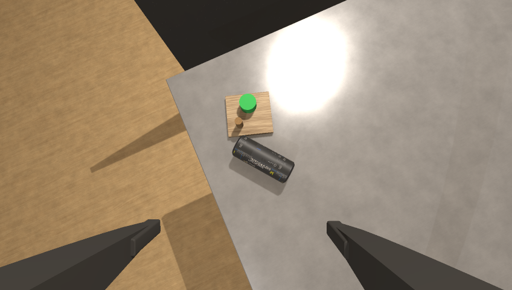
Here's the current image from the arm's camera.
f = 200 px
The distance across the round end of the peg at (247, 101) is 1.6 inches.
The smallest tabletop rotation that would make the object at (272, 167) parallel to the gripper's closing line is 29°.
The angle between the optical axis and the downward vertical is 10°.
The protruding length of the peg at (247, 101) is 1.0 inches.
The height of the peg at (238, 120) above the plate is 1.4 inches.
